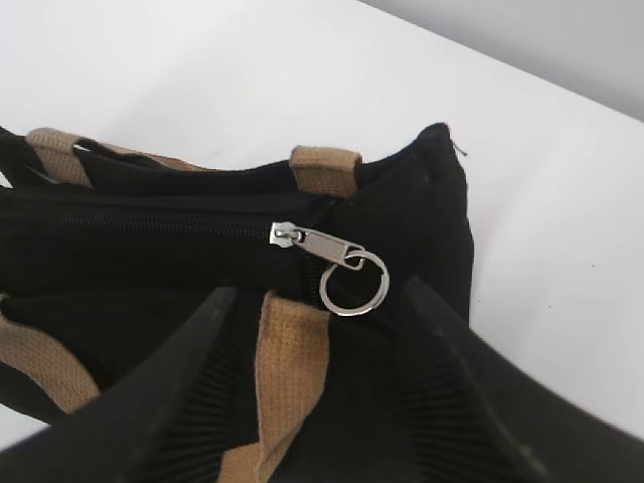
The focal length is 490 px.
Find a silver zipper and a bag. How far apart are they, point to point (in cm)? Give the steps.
Silver zipper: pixel (336, 251), depth ≈ 17.2 cm
Bag: pixel (338, 367), depth ≈ 17.5 cm
Offset in the image plane ≈ 4.2 cm
Depth offset = 17.5 - 17.2 = 0.3 cm
Straight-line distance = sqrt(offset in the image plane^2 + depth offset^2) = sqrt(4.2^2 + 0.3^2) = 4.2 cm
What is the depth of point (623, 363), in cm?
29.8
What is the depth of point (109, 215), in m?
0.187
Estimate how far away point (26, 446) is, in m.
0.061
